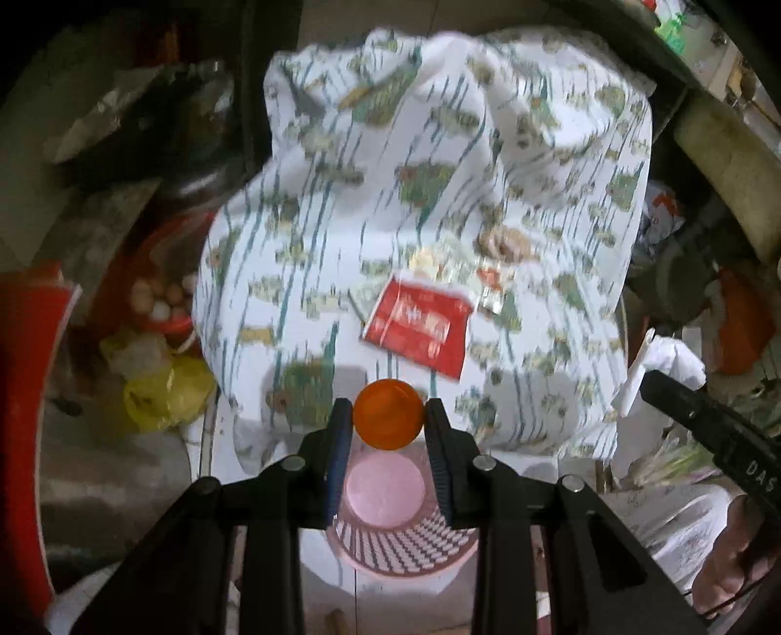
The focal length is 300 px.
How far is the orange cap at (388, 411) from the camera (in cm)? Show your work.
True size ≈ 3.0 cm
Endpoints: (388, 378), (388, 450)
Size in pixels = 450 - 378 = 72 px
Depth = focal length · true size / size in pixels = 300 · 3.0 / 72 = 12.5 cm
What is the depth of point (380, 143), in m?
0.259
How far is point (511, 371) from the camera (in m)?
0.324
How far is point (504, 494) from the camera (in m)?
0.068
